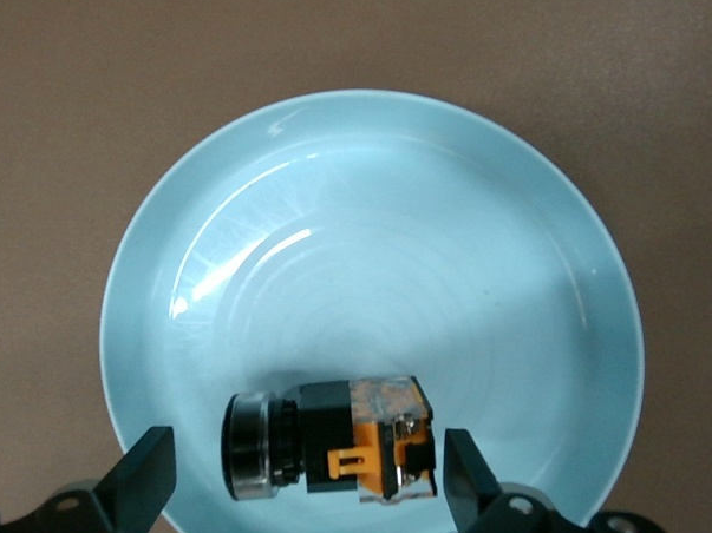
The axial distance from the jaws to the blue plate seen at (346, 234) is 0.9 cm.
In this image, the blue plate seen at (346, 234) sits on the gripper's right.
